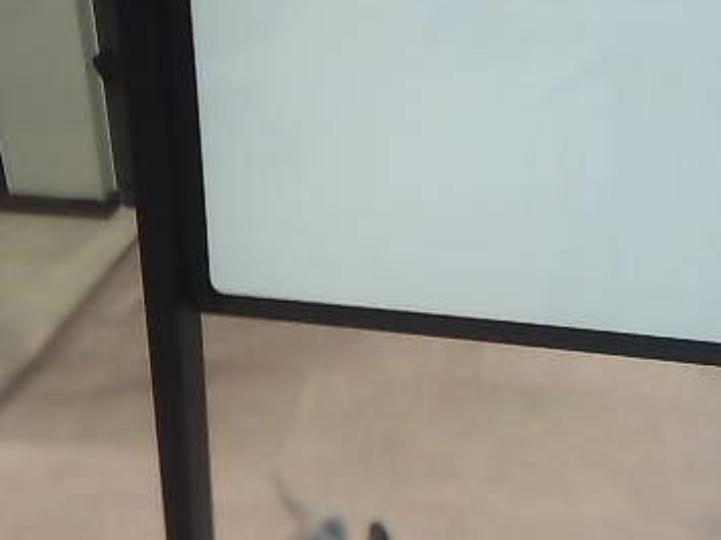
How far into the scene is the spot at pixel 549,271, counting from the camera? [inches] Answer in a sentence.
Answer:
From where the picture was taken, the spot at pixel 549,271 is about 21.7 in away.
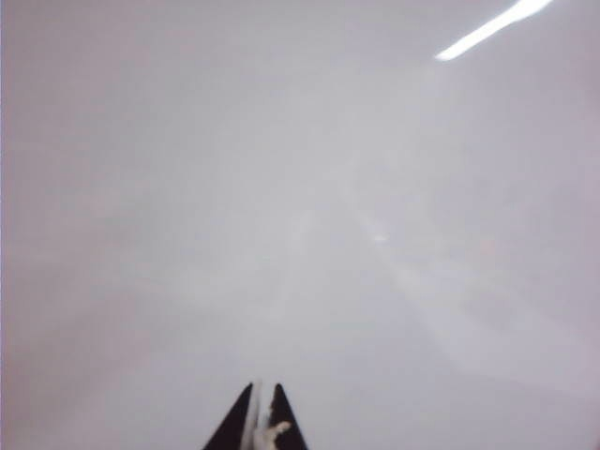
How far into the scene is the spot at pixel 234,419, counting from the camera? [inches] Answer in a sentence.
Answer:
From where the picture was taken, the spot at pixel 234,419 is about 3.2 in away.
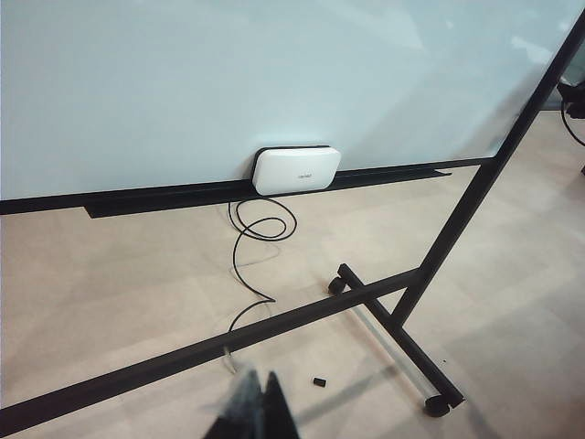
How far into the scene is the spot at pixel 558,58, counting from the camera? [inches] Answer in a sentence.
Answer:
From where the picture was taken, the spot at pixel 558,58 is about 30.5 in away.
